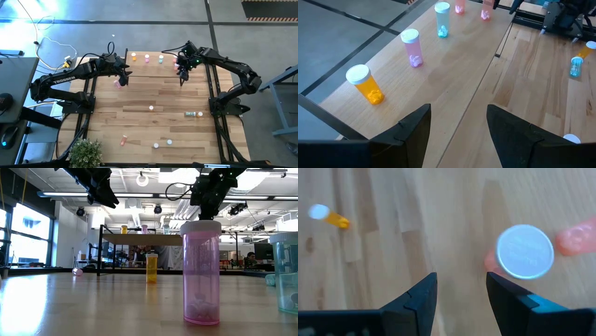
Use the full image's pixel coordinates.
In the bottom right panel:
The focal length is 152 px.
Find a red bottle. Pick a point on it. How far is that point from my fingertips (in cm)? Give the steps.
Where the fingertips would meet: pixel (464, 278), depth: about 10.9 cm
Red bottle: pixel (525, 252), depth: about 7.2 cm
Ahead = object depth - fingertip depth = 7.2 - 10.9 = -3.7 cm
Right of the fingertips: about 2.6 cm
Down from the fingertips: about -1.8 cm
Total distance = sqrt(ahead^2 + right^2 + down^2) = sqrt((-3.7)^2 + 2.6^2 + (-1.8)^2) = 4.9 cm
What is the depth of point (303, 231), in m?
0.318
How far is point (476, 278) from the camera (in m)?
0.132
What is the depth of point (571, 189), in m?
0.138
